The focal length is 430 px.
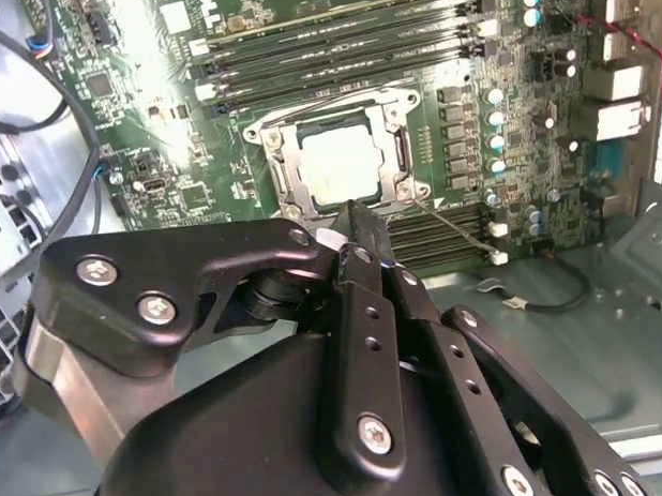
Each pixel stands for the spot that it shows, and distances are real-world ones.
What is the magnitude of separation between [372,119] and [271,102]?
58mm

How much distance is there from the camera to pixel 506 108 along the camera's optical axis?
24.8 centimetres

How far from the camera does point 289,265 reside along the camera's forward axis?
109 mm

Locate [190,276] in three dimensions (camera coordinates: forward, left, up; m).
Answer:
(0.081, 0.027, -0.006)

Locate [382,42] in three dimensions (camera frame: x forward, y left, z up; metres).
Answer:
(0.228, -0.028, 0.111)

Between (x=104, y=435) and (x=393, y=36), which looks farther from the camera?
(x=393, y=36)

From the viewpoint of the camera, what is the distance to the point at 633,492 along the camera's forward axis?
78 mm

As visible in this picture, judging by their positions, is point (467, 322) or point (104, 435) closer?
point (104, 435)

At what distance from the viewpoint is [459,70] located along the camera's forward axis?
9.35 inches

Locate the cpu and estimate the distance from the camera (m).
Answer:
[342, 164], 0.251 m

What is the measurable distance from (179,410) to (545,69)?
252 mm

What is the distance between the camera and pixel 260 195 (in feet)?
0.874

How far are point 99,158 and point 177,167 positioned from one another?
0.152 ft

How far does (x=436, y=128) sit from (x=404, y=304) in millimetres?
169

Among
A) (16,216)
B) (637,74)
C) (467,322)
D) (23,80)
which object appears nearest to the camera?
(467,322)

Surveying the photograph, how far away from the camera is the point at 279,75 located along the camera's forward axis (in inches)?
9.19

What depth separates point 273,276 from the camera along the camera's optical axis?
107 millimetres

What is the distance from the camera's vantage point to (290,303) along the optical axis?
112mm
